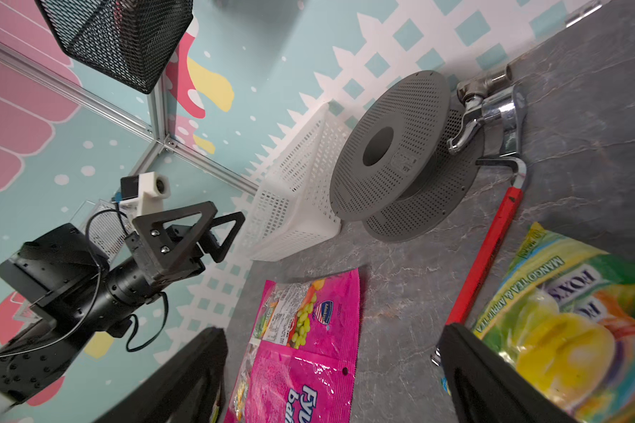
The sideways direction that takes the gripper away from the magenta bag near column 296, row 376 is right.
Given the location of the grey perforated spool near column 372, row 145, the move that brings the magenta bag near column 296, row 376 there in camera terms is 103 mm right, 284 mm up and 35 mm forward.
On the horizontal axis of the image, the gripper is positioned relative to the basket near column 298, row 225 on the right.
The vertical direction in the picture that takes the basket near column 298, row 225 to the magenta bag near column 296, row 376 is down.
